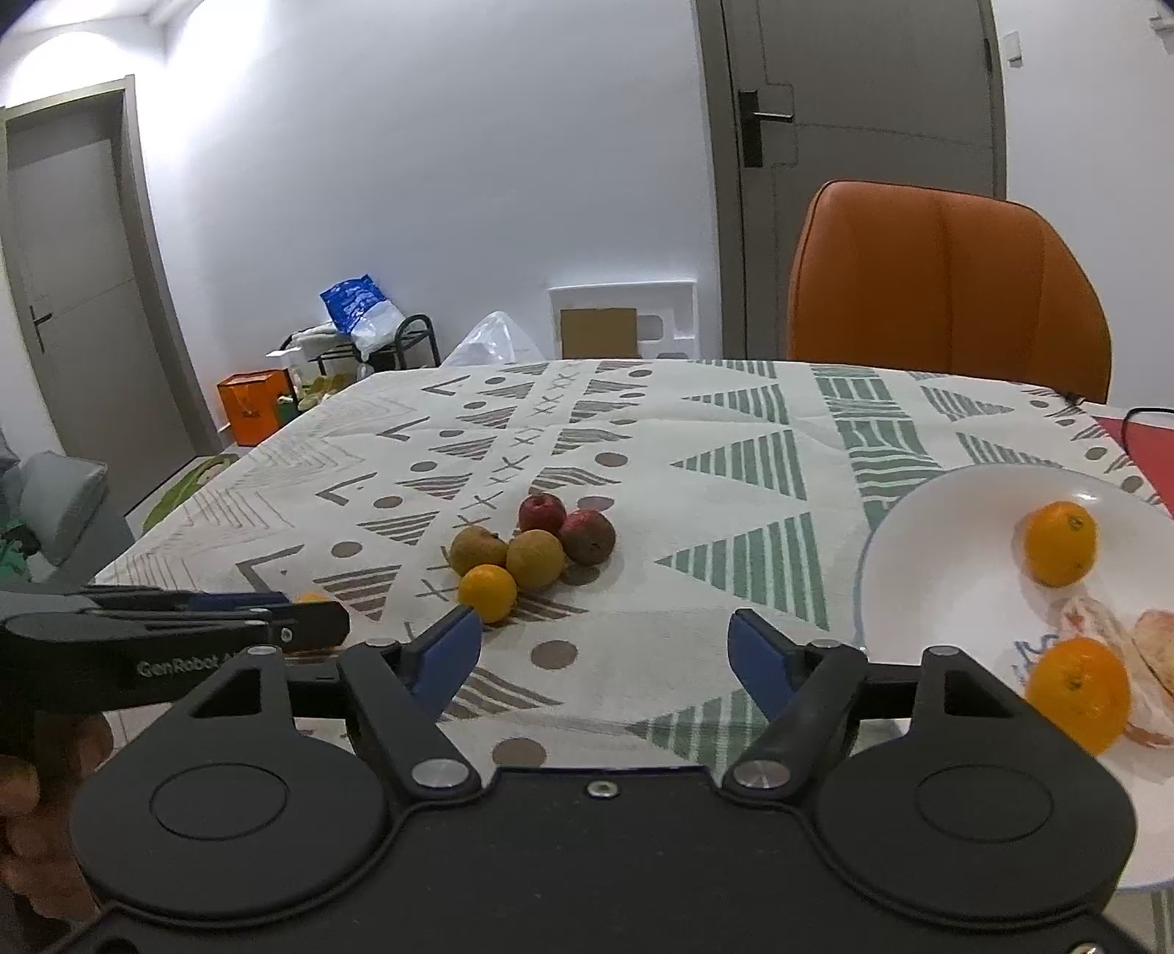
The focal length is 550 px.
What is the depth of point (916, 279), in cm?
57.3
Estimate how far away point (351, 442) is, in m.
0.40
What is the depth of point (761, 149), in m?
1.29
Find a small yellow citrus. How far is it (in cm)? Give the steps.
Location: (486, 588)
Endpoints: (466, 573), (511, 608)
Size in pixels = √((511 − 466)² + (608 − 573)²) = 57 px
Actual size ≈ 2.4 cm
Distance = focal length × actual size ÷ size in pixels = 550 × 2.4 ÷ 57 = 23.2 cm
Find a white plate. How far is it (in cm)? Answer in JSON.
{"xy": [939, 574], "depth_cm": 19.2}
